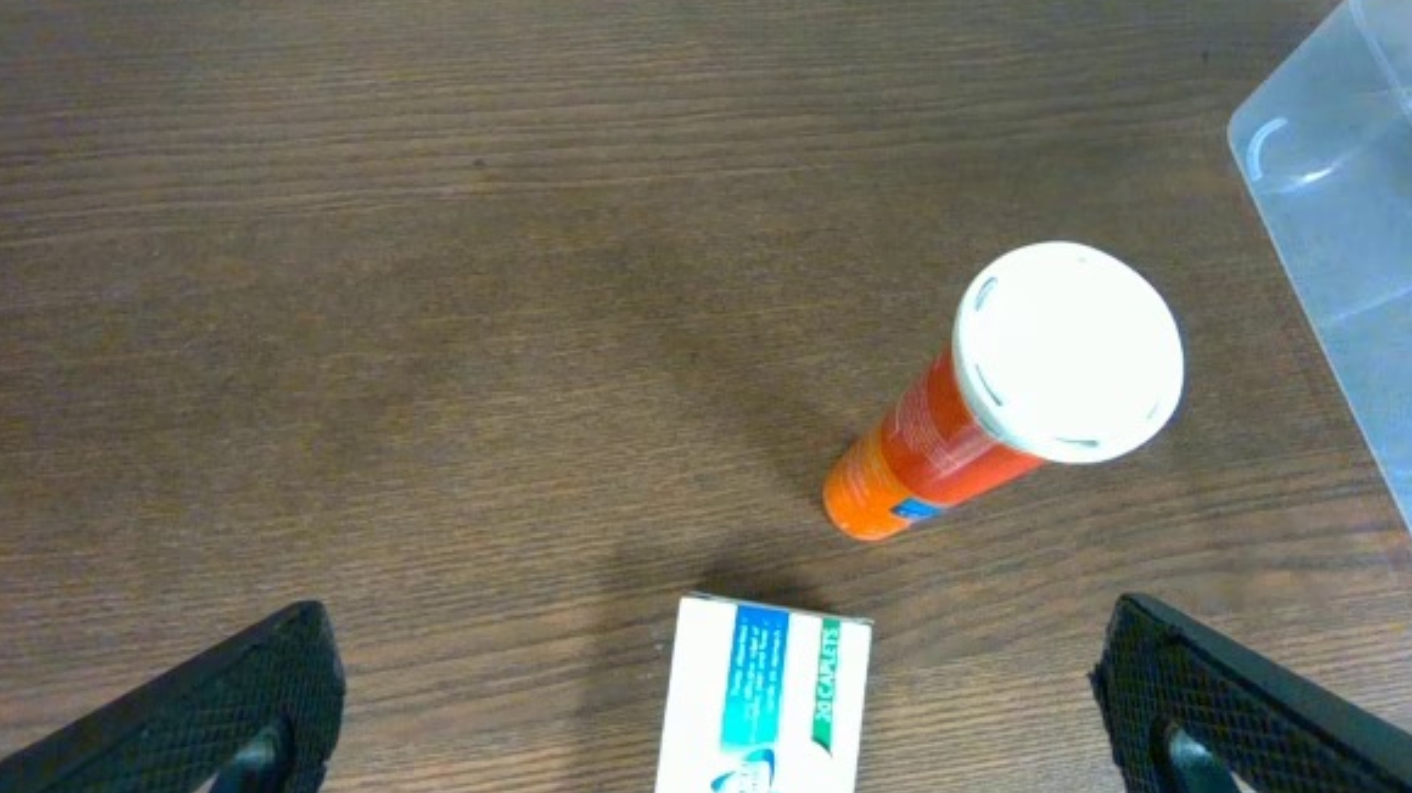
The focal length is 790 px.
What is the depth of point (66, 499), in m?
0.233
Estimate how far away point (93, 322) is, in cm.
25.1
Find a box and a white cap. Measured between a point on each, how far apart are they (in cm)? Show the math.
Box: at (765, 699), depth ≈ 19.9 cm
White cap: at (1069, 358), depth ≈ 11.7 cm
Difference in the image plane ≈ 9.5 cm
Depth difference = 19.9 - 11.7 = 8.2 cm
Distance = √(difference in the image plane² + depth difference²) = √(9.5² + 8.2²) = 12.5 cm
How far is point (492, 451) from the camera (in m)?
0.244
